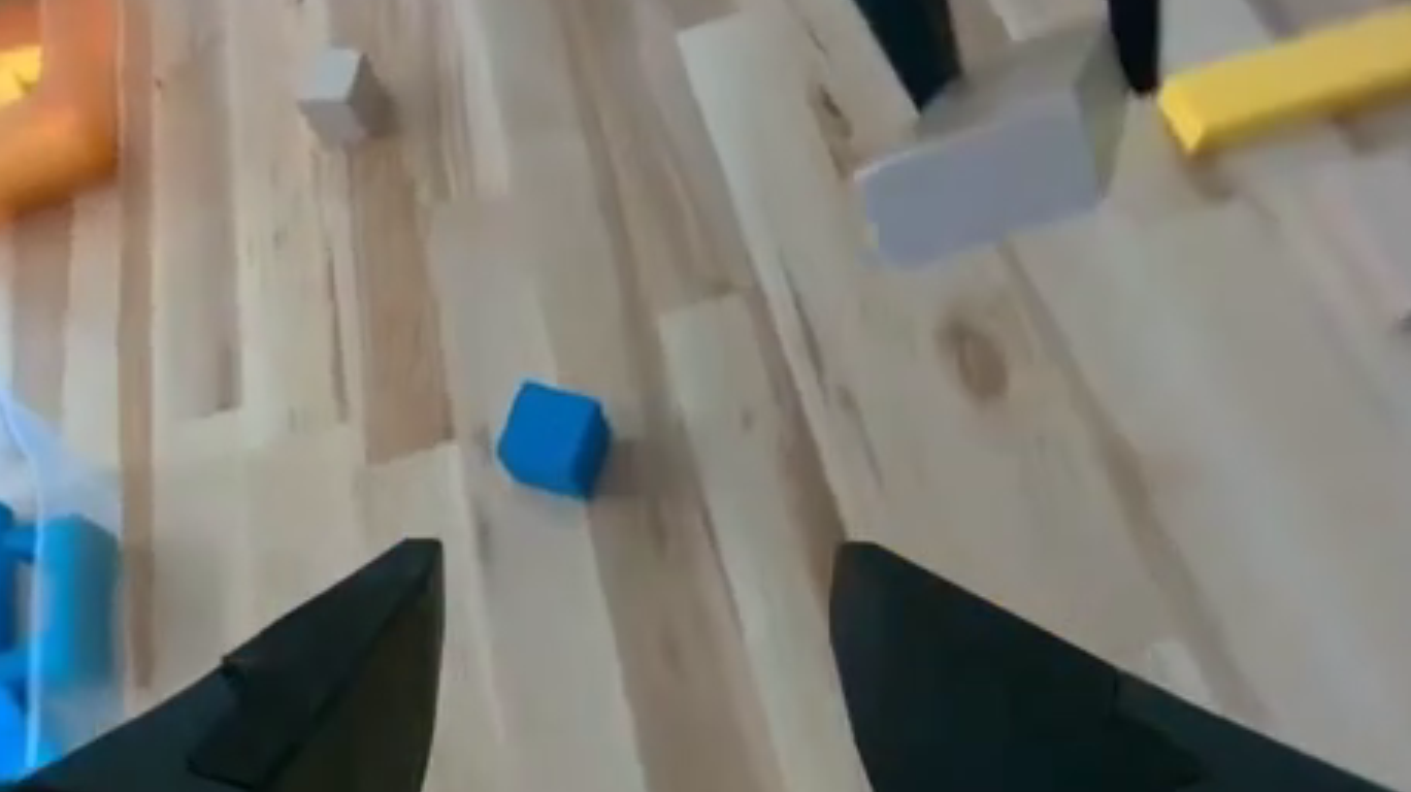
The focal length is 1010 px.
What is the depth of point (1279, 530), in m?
0.320
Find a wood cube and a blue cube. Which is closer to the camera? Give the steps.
Wood cube: pixel (335, 88), depth ≈ 45.7 cm
Blue cube: pixel (552, 434), depth ≈ 36.1 cm
Comparison: 36.1 < 45.7
Closer to the camera: blue cube
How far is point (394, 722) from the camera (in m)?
0.085
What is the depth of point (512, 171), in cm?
45.3
